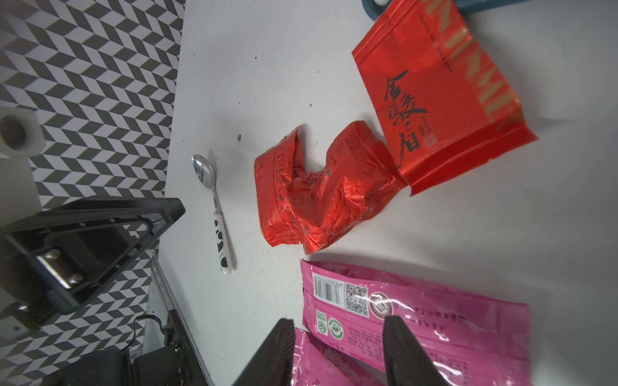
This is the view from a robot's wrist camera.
1. How far must I push the gripper forward so the fingertips line up with the long pink tea bag located at (x=471, y=330)?
5 mm
2. Is the long pink tea bag located at (x=471, y=330) on the left or right of the gripper as seen in the photo?
Right
3. lateral offset of the printed label located at (x=320, y=317) from the gripper fingers?
Left by 5 mm
4. Determine if the end effector, advanced 20 mm along its pointing direction, would still be short of the printed label located at (x=320, y=317).
Yes
